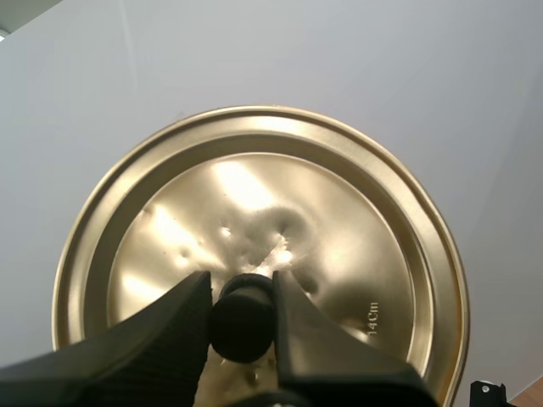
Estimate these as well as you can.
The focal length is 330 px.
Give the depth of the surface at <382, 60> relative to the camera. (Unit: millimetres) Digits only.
385
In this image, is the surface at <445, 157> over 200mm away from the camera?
Yes
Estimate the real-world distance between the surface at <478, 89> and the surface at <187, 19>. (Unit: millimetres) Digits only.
373
